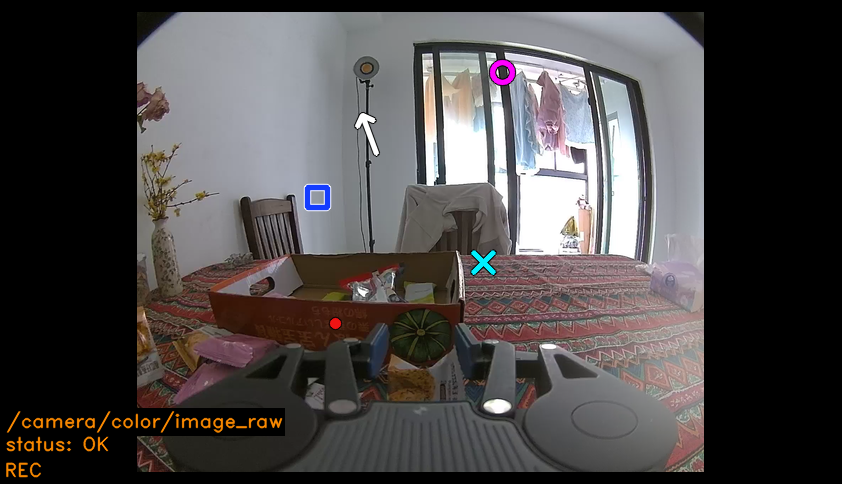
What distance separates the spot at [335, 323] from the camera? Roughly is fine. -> Approx. 25 centimetres.
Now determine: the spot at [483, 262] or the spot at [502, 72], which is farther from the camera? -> The spot at [502, 72].
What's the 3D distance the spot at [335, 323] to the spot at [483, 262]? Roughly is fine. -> Approx. 47 centimetres.
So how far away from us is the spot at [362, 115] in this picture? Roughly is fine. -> Approx. 169 centimetres.
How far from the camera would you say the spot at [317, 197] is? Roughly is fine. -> Approx. 154 centimetres.
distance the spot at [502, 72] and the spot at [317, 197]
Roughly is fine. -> Approx. 183 centimetres.
